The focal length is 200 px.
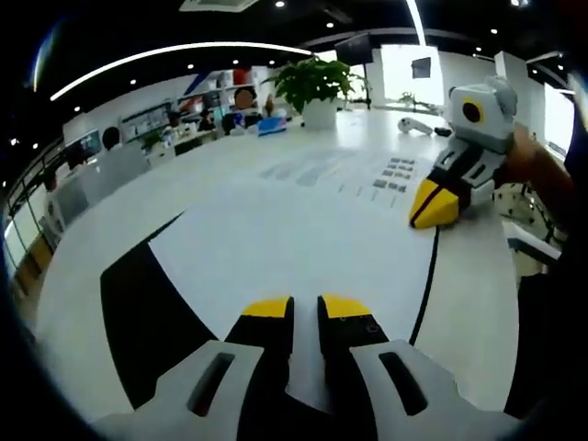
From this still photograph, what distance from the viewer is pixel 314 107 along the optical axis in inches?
26.36

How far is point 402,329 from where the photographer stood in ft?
0.302

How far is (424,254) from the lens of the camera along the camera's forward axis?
134 millimetres

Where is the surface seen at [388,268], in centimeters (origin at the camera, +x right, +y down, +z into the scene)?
(6.5, 4.0, 13.3)

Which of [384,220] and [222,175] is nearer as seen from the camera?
[384,220]

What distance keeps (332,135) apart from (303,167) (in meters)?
0.343

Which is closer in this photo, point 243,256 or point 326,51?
point 243,256

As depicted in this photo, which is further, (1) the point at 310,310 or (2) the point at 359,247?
(2) the point at 359,247

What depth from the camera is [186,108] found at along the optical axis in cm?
375.9

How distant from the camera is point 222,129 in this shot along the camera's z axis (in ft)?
4.930

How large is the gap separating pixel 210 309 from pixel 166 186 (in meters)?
0.423

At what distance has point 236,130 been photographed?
953 millimetres

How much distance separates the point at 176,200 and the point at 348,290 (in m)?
0.337

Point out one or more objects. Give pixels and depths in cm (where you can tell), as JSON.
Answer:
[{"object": "white table", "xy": [138, 197], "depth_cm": 39.3}, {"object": "potted plant", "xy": [312, 92], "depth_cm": 61.9}, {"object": "black cover", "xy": [138, 312]}]

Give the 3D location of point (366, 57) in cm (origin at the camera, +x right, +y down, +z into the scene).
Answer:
(64.0, -159.5, 139.9)

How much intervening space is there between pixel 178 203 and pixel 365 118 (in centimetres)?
105.7

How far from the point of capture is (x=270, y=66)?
521.4 centimetres

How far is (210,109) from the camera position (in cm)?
352.5
